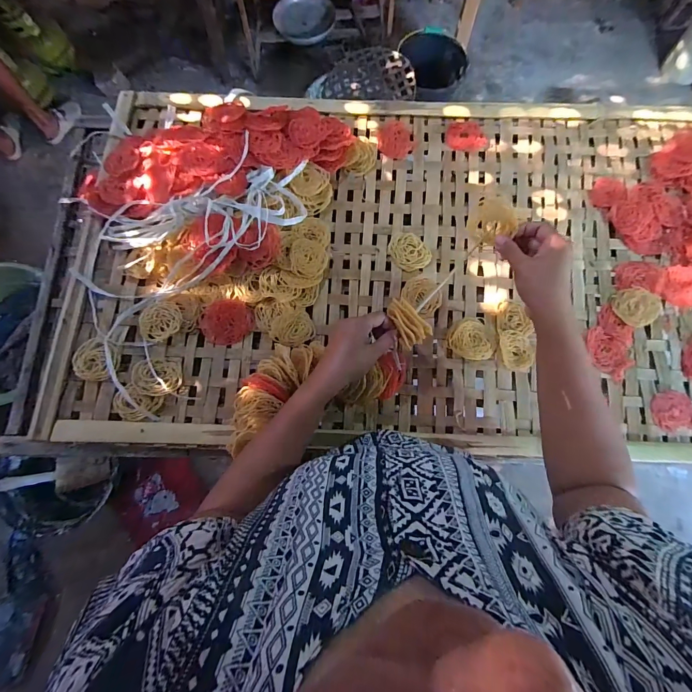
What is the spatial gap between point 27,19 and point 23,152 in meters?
0.626

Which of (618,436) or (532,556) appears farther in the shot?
(618,436)

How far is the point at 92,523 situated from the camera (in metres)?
1.357

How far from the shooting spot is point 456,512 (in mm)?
303

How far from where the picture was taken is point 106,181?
0.594m

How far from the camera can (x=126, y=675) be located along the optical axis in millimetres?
181

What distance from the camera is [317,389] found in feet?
1.453

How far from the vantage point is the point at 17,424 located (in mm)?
545

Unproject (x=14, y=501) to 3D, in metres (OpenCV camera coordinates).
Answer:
(-1.268, 0.596, 1.361)

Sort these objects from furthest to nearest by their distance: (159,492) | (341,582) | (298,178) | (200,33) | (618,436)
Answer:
(200,33)
(159,492)
(298,178)
(618,436)
(341,582)

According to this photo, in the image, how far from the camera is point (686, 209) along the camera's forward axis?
60.9 cm

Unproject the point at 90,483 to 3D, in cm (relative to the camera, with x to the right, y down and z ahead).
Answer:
(-107.3, 57.7, 149.8)

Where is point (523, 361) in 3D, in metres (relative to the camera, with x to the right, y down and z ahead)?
(0.276, 0.024, 0.553)

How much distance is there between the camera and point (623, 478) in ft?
1.293

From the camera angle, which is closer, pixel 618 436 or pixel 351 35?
pixel 618 436

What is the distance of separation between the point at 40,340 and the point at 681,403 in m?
1.003

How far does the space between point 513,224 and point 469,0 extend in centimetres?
168.9

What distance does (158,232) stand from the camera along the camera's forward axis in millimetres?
563

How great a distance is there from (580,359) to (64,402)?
68.9cm

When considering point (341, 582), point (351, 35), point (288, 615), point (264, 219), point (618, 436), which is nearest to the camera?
point (288, 615)

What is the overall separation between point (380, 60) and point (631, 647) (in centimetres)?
206.7

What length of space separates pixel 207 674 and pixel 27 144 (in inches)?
109.33

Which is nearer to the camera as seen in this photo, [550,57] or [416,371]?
[416,371]
